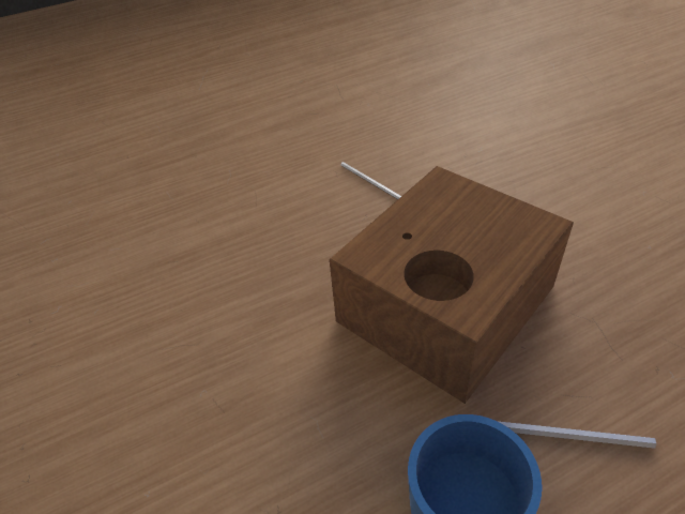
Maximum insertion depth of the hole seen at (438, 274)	16 millimetres
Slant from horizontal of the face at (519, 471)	87 degrees
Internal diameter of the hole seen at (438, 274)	31 millimetres
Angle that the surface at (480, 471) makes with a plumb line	90 degrees
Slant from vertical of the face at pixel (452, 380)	0 degrees
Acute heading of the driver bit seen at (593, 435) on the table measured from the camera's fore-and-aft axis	78 degrees
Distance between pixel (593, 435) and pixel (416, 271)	103 millimetres
